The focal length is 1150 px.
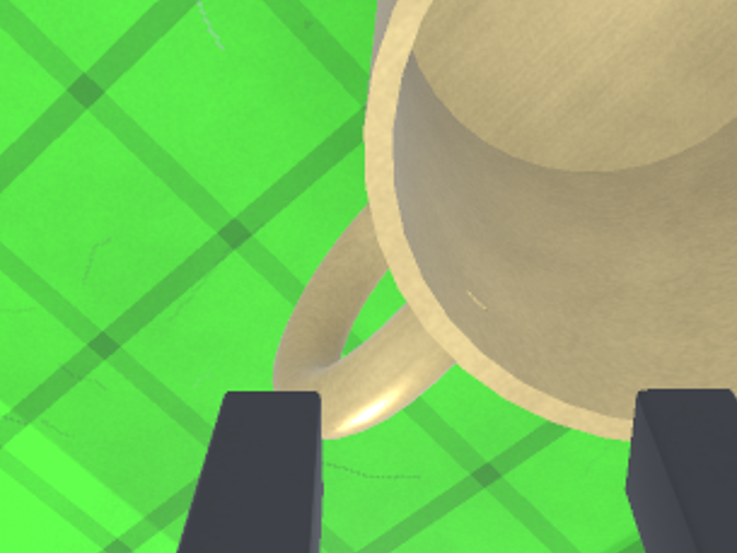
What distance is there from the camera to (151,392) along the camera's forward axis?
235 millimetres

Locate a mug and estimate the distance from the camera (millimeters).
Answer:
(699, 134), 201 millimeters

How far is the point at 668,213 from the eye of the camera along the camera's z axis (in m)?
0.186

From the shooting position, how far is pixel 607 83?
19.8 cm

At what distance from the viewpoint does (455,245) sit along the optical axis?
5.93 inches

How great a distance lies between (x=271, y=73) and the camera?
0.203 meters

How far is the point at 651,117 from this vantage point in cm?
20.0

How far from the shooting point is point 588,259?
173 millimetres

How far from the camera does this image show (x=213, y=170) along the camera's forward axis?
0.212 metres
